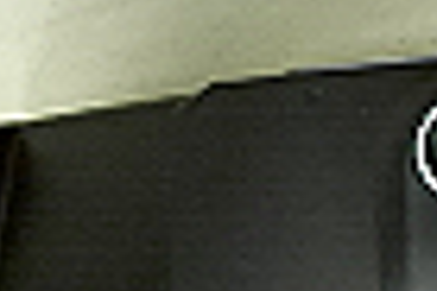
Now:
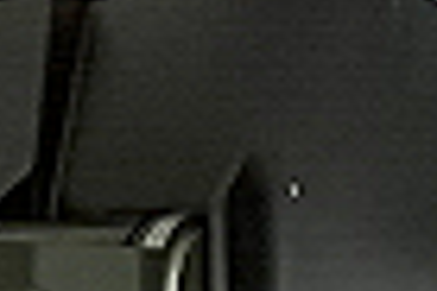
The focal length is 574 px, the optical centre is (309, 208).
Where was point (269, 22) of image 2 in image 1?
[207, 209]
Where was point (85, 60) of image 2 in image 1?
[8, 216]
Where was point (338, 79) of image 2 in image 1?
out of view
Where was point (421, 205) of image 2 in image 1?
out of view
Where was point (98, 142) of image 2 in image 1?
out of view
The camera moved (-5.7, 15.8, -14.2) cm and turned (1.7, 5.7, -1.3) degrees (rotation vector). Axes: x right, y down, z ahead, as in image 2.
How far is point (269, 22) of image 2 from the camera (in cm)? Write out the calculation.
Same point in image 1: (207, 209)
Lens distortion: small
Corrected for the turn = (207, 209) rotated by (-1.7, -5.7, 1.3) degrees = (147, 223)
Disparity in y = 223 - 22 = 201 px
Pixels from centre = 223 - 208 = 15 px
Depth = (focal length * move down - pixels from centre * move ahead) / disparity = (574 * 15.8 - 15 * (-14.2)) / 201 = (9069.2 - (-213)) / 201 = 9282.2 / 201 = 46.2 cm
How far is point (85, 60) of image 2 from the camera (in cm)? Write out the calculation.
Same point in image 1: (8, 216)
Lens distortion: small
Corrected for the turn = (8, 216) rotated by (-1.7, -5.7, 1.3) degrees = (-70, 226)
Disparity in y = 226 - 60 = 166 px
Pixels from centre = 226 - 208 = 18 px
Depth = (focal length * move down - pixels from centre * move ahead) / disparity = (574 * 15.8 - 18 * (-14.2)) / 166 = (9069.2 - (-255.6)) / 166 = 9324.8 / 166 = 56.2 cm
